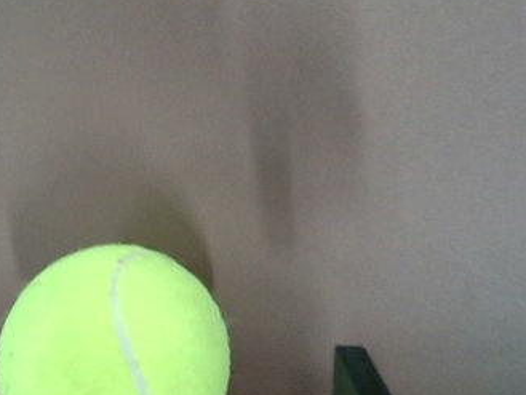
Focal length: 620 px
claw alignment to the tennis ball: left: 0.9 cm, then up: 1.5 cm
